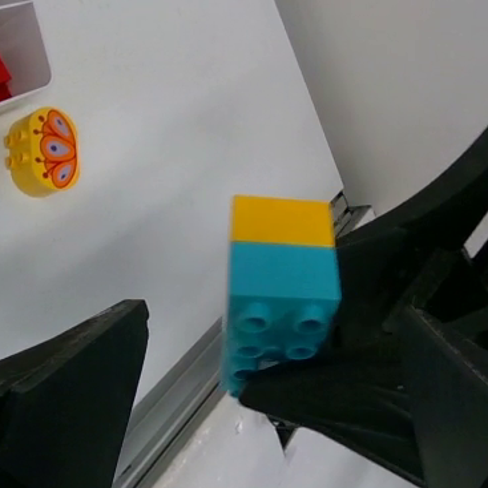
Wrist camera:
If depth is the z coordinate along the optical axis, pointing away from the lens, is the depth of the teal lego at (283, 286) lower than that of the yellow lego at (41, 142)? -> yes
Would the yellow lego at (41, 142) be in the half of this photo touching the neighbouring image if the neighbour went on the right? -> no
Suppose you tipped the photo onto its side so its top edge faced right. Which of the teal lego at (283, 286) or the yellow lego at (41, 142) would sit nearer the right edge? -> the yellow lego
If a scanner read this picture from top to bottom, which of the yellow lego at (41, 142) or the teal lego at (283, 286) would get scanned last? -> the teal lego
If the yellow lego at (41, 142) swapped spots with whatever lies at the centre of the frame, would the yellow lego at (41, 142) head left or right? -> right
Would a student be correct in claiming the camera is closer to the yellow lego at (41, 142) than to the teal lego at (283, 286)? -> no
